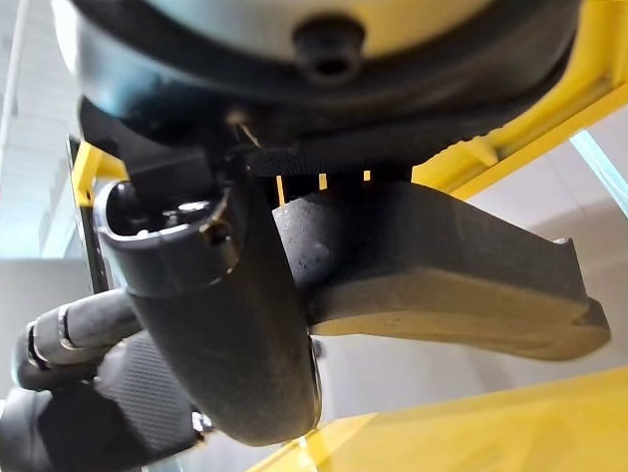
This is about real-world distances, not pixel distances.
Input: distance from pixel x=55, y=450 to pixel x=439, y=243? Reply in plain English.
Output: From pixel x=55, y=450 to pixel x=439, y=243 it is 25.6 centimeters.
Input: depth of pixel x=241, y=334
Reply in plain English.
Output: Seen from the camera, pixel x=241, y=334 lies at a depth of 7.0 centimeters.
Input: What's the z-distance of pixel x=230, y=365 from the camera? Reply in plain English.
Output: Pixel x=230, y=365 is at a depth of 7.4 centimeters.
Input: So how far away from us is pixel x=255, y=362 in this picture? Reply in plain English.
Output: Pixel x=255, y=362 lies at roughly 7.3 centimeters from the camera.
